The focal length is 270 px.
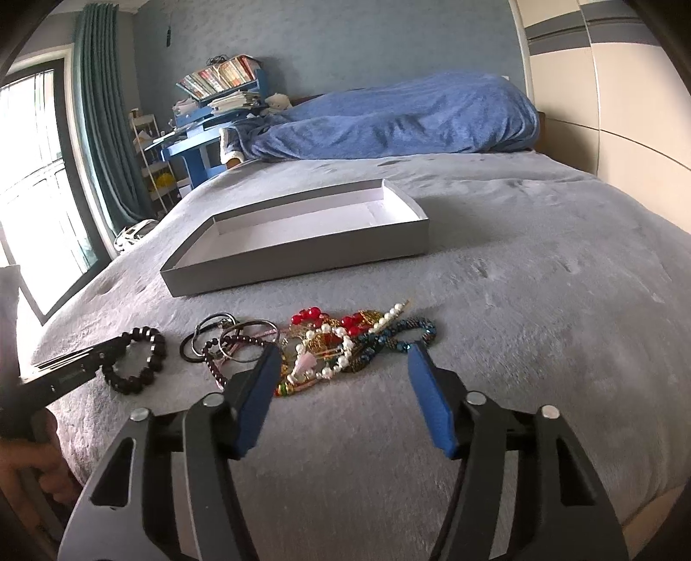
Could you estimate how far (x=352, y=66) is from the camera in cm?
133.1

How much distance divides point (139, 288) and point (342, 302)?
31.7 cm

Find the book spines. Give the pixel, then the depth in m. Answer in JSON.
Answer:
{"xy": [220, 75], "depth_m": 1.264}

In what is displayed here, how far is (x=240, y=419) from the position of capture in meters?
0.067

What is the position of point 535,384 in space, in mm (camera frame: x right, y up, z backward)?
(113, -59, -117)

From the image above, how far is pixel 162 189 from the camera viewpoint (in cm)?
178.2

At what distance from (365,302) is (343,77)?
1827mm

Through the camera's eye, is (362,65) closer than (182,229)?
No

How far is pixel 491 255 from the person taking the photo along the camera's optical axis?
23.8cm

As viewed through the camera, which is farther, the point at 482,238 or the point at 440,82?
the point at 440,82

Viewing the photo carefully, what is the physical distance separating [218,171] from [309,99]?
876 millimetres

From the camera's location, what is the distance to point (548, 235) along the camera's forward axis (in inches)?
9.90

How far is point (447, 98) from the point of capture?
0.841 meters

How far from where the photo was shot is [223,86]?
1.316 metres

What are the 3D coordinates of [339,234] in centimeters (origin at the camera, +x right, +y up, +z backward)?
(-0.3, 4.4, -23.4)

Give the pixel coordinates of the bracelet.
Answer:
[138,360]

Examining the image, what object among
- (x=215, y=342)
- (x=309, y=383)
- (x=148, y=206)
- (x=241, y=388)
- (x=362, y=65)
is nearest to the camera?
(x=241, y=388)

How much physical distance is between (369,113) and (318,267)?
3.427ft

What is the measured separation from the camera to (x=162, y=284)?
12.05 inches
